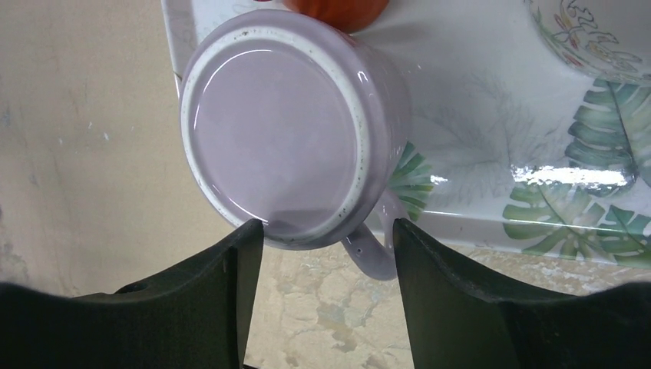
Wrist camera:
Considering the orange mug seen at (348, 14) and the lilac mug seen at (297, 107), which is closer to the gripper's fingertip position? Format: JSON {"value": "lilac mug"}
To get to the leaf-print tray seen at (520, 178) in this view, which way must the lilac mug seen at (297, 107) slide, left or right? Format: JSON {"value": "right"}
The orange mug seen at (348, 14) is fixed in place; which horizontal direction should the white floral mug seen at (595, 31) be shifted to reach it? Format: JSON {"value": "left"}
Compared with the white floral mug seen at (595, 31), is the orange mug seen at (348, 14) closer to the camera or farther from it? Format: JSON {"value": "farther"}
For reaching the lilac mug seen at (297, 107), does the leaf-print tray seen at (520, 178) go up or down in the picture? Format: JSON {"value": "up"}
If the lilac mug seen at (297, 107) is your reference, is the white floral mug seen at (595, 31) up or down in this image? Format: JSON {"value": "up"}
